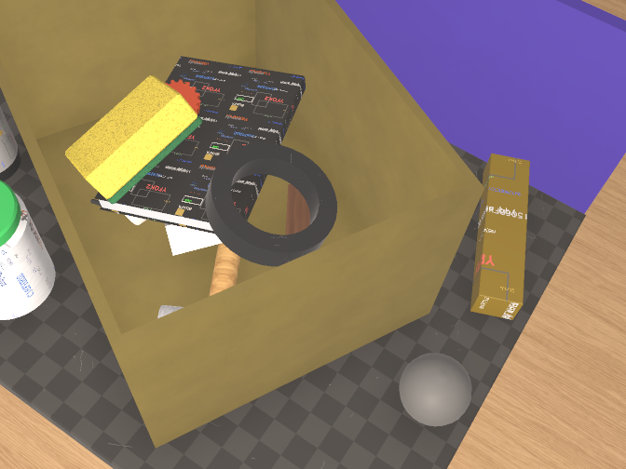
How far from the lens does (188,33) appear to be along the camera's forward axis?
81.6 centimetres

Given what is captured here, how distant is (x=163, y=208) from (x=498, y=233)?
1.162ft

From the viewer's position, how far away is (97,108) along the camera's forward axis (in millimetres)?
839

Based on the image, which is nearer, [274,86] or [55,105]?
[274,86]

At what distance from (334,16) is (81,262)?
1.067ft

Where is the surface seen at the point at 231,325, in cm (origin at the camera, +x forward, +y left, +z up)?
(52.7, 6.0, -6.6)

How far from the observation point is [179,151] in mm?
660

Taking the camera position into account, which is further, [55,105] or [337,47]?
[55,105]

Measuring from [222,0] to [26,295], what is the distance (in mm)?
379

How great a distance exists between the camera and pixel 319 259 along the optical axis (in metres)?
0.52

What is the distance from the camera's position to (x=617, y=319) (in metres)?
1.45

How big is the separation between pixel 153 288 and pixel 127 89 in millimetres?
251

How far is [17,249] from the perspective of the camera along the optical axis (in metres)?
0.64

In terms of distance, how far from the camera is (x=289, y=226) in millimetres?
751

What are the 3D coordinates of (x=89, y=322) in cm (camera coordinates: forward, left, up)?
(71.6, 22.0, -8.7)

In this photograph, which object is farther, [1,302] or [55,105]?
[55,105]

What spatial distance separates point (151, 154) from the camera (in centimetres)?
59.5

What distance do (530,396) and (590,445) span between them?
0.436 ft

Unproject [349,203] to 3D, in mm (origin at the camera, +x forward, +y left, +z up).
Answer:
(803, -41, 35)

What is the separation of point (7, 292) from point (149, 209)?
0.544ft

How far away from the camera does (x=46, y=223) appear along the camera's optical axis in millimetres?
774
